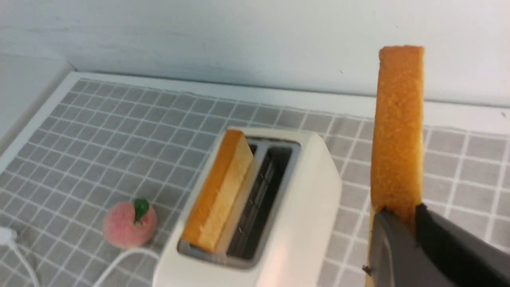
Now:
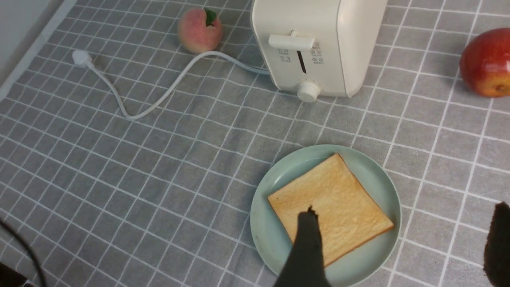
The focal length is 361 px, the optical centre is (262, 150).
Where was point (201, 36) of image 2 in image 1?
[126, 237]
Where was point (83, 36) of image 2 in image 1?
[16, 195]
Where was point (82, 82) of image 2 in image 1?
[5, 261]
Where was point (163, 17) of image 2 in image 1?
[100, 182]
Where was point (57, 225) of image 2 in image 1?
out of view
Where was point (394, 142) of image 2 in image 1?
out of view
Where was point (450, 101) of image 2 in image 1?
out of view
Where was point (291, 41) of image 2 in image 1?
out of view
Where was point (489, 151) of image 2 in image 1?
out of view
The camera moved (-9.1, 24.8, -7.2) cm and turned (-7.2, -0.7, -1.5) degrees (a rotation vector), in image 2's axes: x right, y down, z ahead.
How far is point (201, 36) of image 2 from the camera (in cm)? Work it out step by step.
Match in image 1: (126, 237)
Lens distortion: small
Corrected for the turn = (126, 237) rotated by (7.2, 0.7, 1.5) degrees = (132, 186)
Parallax in y = 186 - 36 = 150 px
Pixels from centre = 186 - 150 = 36 px
Depth = (focal length * move down - pixels from centre * move ahead) / parallax = (361 * 24.8 - 36 * (-7.2)) / 150 = (8952.8 - (-259.2)) / 150 = 9212 / 150 = 61.4 cm
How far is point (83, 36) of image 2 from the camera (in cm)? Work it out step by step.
Match in image 1: (16, 195)
Lens distortion: small
Corrected for the turn = (16, 195) rotated by (7.2, 0.7, 1.5) degrees = (23, 143)
Parallax in y = 143 - 36 = 107 px
Pixels from centre = 143 - 150 = -7 px
Depth = (focal length * move down - pixels from centre * move ahead) / parallax = (361 * 24.8 - (-7) * (-7.2)) / 107 = (8952.8 - 50.4) / 107 = 8902.4 / 107 = 83.2 cm
